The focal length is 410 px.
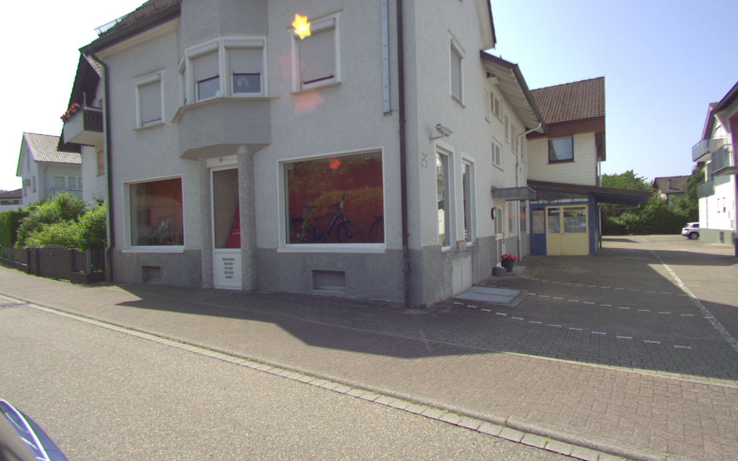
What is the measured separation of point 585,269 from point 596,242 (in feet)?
15.5

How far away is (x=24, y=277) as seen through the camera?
15.3m

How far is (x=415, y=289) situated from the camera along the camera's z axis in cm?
738

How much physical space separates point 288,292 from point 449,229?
12.5ft

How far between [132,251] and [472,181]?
381 inches

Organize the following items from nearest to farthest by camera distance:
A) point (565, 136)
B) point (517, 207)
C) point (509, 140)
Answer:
1. point (509, 140)
2. point (517, 207)
3. point (565, 136)

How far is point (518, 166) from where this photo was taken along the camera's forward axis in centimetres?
1763

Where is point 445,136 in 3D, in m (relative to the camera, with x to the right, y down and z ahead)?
(1.45, -1.73, 7.84)

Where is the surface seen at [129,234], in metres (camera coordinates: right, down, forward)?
(-6.84, 0.11, 11.71)

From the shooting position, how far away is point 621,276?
13456 millimetres

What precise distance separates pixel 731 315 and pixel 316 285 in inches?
291

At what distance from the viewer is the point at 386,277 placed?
7678mm

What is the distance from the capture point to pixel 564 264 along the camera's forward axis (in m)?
17.4

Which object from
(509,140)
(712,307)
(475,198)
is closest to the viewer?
(712,307)

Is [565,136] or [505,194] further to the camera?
[565,136]

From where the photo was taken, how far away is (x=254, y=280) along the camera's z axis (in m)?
9.07

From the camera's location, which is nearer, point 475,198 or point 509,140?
point 475,198

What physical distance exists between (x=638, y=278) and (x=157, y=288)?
13.8 metres

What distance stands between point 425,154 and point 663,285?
8201mm

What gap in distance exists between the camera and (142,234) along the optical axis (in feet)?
41.6

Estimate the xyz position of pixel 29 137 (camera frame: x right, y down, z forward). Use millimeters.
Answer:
(-30341, -8088, 36410)

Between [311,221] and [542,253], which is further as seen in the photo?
[542,253]

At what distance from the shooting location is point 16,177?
129 feet
